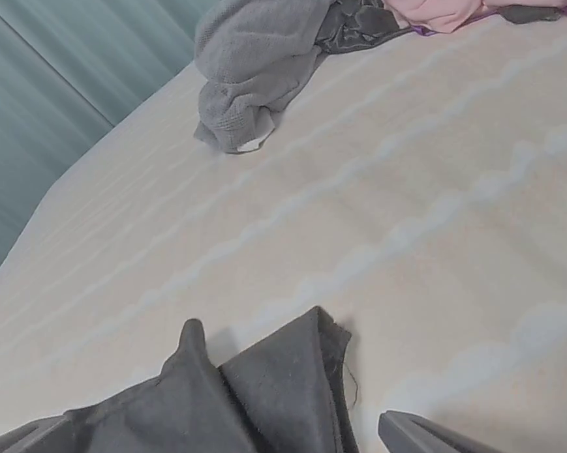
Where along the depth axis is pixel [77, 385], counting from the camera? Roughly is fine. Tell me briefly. Somewhere near 9 inches.
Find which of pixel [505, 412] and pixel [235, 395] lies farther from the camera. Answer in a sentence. It's pixel [235, 395].
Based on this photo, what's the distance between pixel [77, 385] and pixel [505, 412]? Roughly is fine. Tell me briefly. Straight line: 12 inches.
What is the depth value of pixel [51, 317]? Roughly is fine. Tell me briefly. Looks like 14 inches.
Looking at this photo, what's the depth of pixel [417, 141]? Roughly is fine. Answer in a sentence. It's 9 inches away.
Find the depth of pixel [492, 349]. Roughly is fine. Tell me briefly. Roughly 5 inches.
